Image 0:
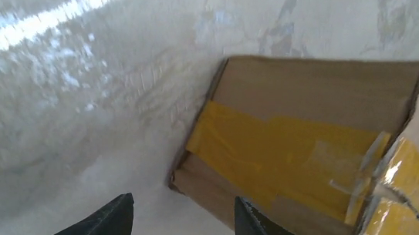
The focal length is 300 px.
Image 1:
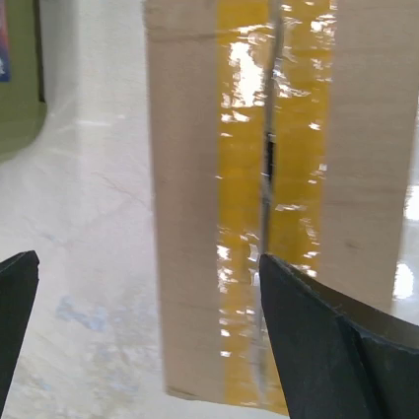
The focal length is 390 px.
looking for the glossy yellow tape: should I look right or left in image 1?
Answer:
Right.
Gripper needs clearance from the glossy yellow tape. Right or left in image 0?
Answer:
Left.
